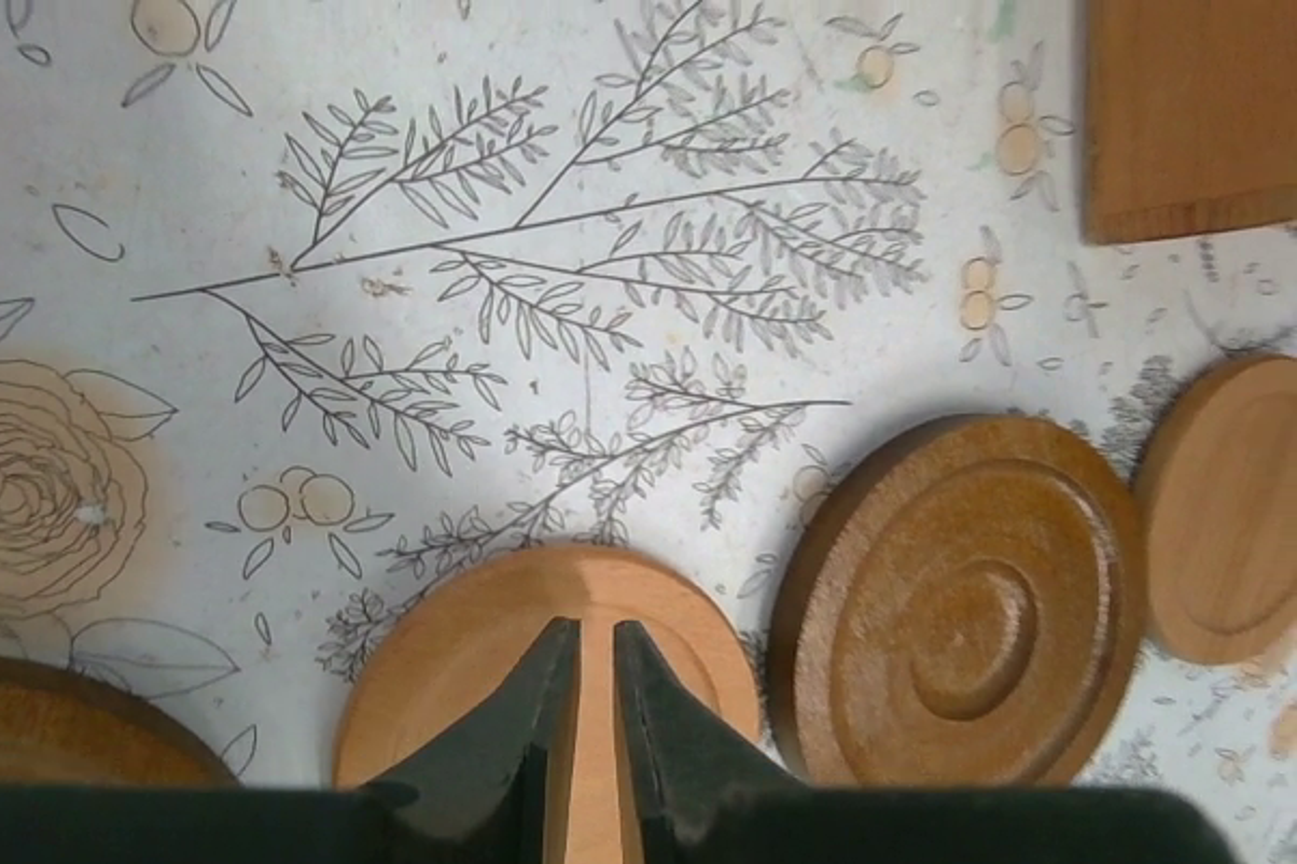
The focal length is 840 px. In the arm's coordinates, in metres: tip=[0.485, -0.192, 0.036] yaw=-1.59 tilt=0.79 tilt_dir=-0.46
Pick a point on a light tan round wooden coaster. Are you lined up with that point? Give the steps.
Light tan round wooden coaster: at (1218, 475)
Spot straight below the gripper: (563, 612)
Offset right in the picture ≈ 0.188 m
Offset up in the picture ≈ 0.020 m
Picture right, in the arm's axes = (cos(yaw), sin(yaw)) = (cos(-1.59), sin(-1.59)) = (-0.019, -1.000)
Picture up, in the arm's axes = (-sin(yaw), cos(yaw)) = (1.000, -0.019)
Move = offset right × picture right + offset up × picture up = 0.188 × (-0.019, -1.000) + 0.020 × (1.000, -0.019) = (0.016, -0.188) m
Target = tip + move = (0.485, -0.192) + (0.016, -0.188) = (0.501, -0.380) m
Distance to move = √(0.016² + (-0.188)²) = 0.189 m
Lined up (within 0.02 m)? 0.189 ≥ 0.02, so no
